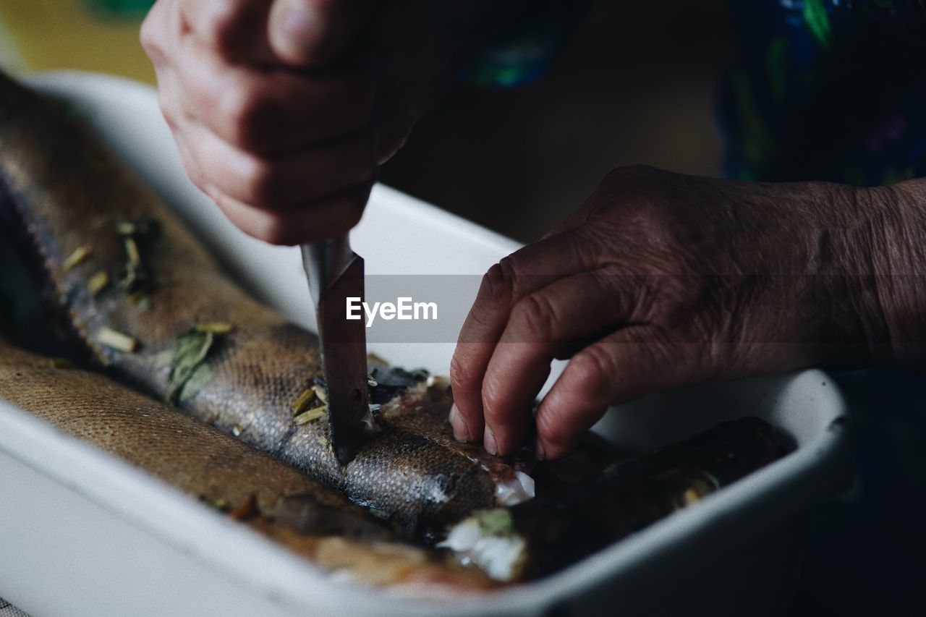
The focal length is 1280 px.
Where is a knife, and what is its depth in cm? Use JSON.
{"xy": [341, 341], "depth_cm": 49.2}
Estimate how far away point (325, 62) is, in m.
0.42
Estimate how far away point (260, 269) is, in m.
0.72
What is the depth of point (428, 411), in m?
0.55
